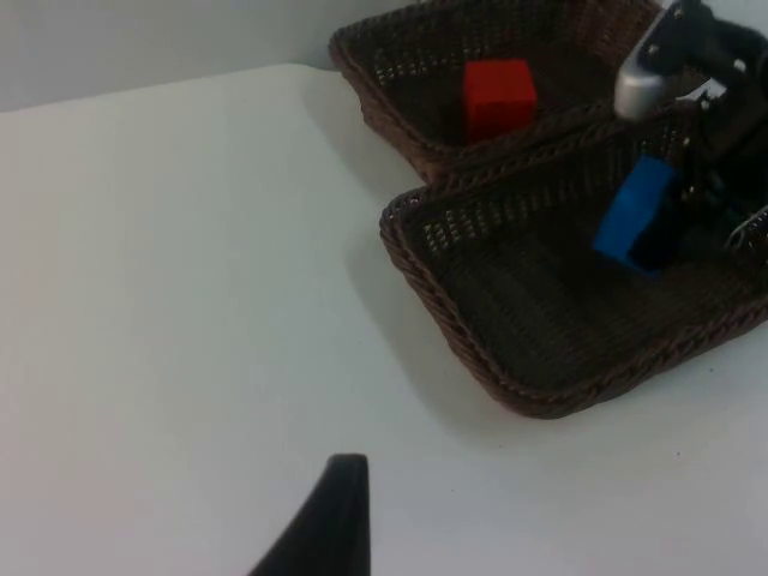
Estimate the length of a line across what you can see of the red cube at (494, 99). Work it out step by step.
True size ~ 5.5 cm
Opposite edges: (464, 102), (536, 97)
Apparent size = sqrt((536 - 464)**2 + (102 - 97)**2) = 72 px
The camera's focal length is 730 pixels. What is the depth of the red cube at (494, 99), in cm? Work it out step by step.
Distance = focal length * true size / apparent size = 730 * 5.5 / 72 = 55.8 cm
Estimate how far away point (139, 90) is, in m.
0.676
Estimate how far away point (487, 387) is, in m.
0.423
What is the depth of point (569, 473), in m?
0.454
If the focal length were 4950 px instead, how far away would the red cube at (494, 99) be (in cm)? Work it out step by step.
Distance = focal length * true size / apparent size = 4950 * 5.5 / 72 = 378.1 cm
